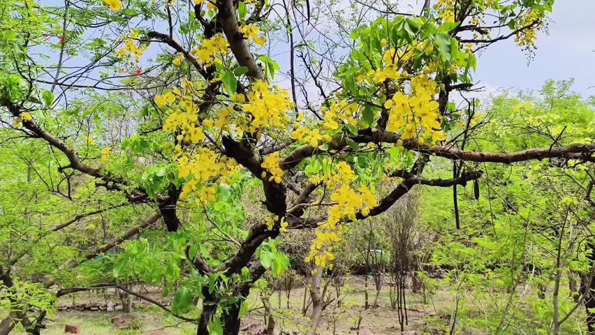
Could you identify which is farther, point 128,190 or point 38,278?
point 38,278

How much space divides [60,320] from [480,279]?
7.72m

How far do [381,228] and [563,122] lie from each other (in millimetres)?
4197

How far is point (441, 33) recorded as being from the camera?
0.77 m

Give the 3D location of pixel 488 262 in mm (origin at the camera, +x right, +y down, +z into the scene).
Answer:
(2307, 1151, 4625)

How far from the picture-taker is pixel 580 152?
0.95 meters

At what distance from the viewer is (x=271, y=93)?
3.38 ft

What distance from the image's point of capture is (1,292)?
8.73 feet

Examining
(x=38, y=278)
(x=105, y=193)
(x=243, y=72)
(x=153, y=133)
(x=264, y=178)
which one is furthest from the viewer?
(x=38, y=278)

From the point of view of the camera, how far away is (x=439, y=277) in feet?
32.6

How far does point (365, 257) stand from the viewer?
9.54 metres

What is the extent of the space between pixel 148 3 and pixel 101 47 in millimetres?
440

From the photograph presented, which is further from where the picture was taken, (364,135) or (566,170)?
(566,170)

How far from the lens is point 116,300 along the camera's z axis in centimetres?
896

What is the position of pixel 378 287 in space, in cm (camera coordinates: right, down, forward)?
(184, 274, 875)

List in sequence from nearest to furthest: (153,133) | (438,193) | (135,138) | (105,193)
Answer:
(135,138) → (153,133) → (105,193) → (438,193)

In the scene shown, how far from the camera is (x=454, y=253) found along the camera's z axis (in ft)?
17.0

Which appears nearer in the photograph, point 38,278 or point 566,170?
point 566,170

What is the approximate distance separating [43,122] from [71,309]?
7.77m

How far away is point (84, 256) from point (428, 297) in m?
7.60

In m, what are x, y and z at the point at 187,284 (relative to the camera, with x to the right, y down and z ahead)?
(-0.47, 0.50, 1.65)

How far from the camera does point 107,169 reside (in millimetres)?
2398

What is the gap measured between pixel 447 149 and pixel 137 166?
2457mm
